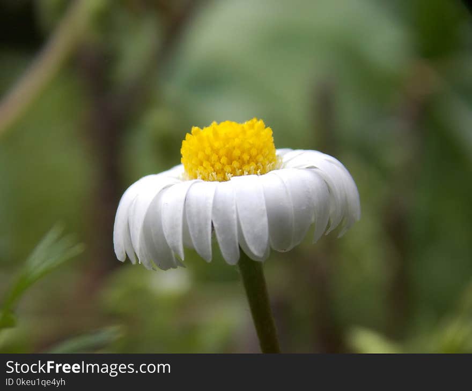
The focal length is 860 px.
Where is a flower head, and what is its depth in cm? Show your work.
Location: (233, 200)
Endpoints: (115, 219), (351, 178)
Size in the image = √((351 − 115)² + (219 − 178)²) = 240 px
Actual size ≈ 1.9 cm
Depth = focal length × actual size ÷ size in the image = 860 × 1.9 ÷ 240 = 6.8 cm
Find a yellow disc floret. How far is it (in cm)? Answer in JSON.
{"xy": [228, 150], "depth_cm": 7.5}
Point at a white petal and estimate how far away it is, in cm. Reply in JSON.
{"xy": [142, 210], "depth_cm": 7.0}
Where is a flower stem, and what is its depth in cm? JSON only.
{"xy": [259, 303], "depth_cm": 6.9}
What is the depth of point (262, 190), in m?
0.07
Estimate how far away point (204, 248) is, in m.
0.07
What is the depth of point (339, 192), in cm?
7.1
